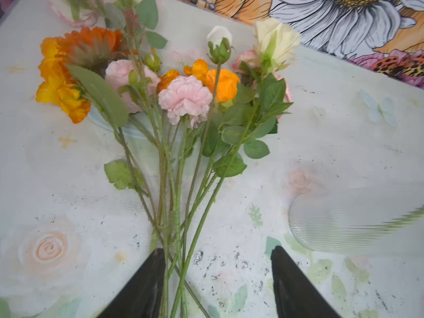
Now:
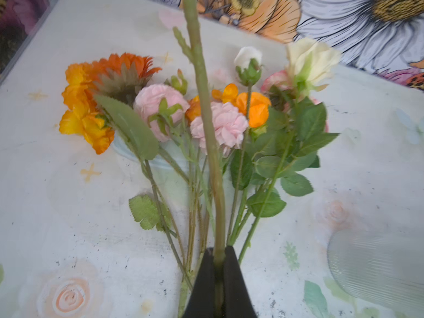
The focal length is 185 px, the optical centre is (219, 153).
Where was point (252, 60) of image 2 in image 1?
[224, 39]
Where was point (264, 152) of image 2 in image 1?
[231, 122]
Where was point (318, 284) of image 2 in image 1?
[279, 239]
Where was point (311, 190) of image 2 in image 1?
[268, 153]
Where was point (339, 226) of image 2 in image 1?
[301, 191]
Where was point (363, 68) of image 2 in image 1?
[333, 53]
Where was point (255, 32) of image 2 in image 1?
[231, 17]
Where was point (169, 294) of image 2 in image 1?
[142, 247]
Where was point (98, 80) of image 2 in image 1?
[71, 52]
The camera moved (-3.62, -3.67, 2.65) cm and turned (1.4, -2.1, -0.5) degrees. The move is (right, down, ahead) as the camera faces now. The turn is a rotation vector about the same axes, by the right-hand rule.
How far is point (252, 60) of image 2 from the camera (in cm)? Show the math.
Same point in image 1: (224, 39)
Lens distortion: small, but non-square pixels can throw off triangulation
Depth: about 29.4 cm
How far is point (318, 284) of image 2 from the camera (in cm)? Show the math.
Same point in image 1: (279, 239)
Lens distortion: small, but non-square pixels can throw off triangulation
Depth: about 26.5 cm
